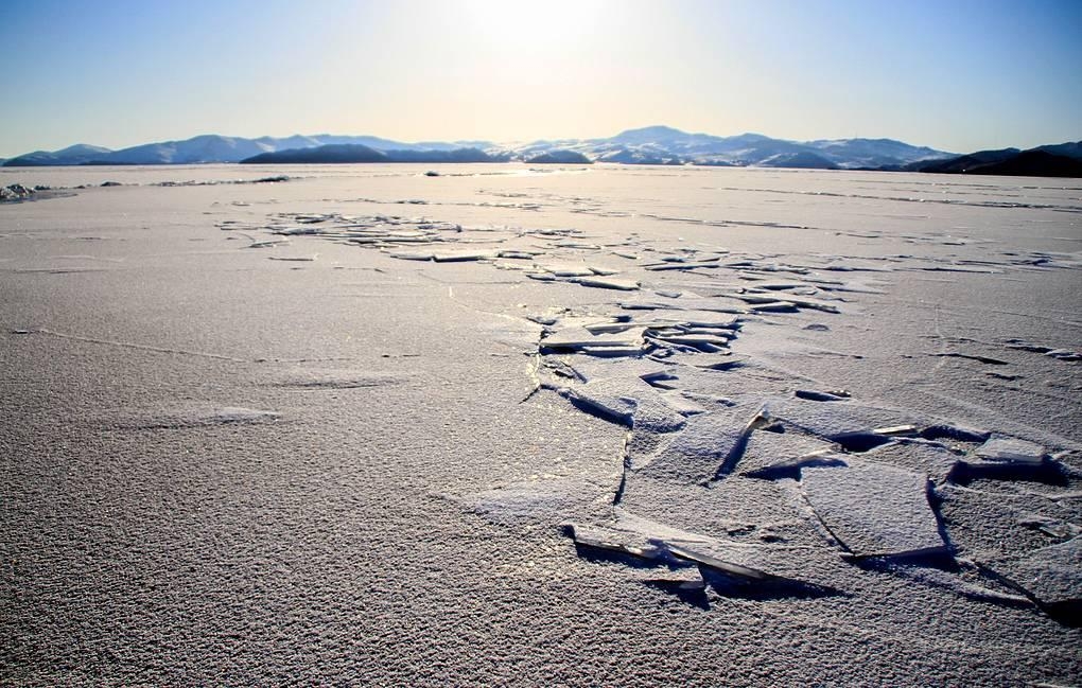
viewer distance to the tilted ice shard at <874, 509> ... 109.5 in
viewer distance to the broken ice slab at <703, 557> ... 98.4 in
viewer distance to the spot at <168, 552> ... 98.2 in
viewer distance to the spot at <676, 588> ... 93.1 in
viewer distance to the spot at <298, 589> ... 91.4 in
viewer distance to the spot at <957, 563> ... 97.7 in
